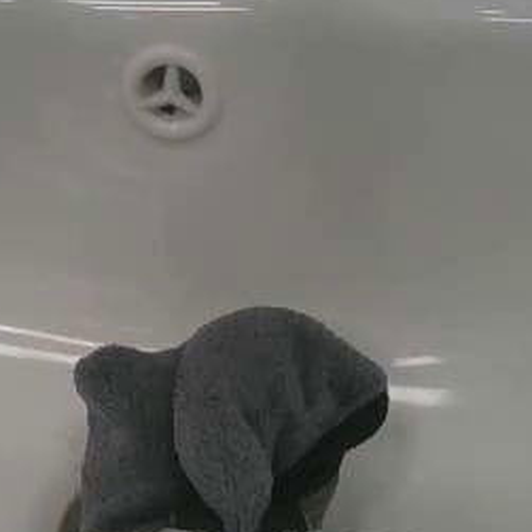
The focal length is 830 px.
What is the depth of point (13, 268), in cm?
27.8
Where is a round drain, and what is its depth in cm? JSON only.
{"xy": [172, 102], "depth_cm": 23.9}
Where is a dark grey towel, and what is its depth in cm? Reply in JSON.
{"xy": [234, 424], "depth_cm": 18.5}
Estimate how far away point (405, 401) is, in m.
0.263
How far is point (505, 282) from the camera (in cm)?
25.1
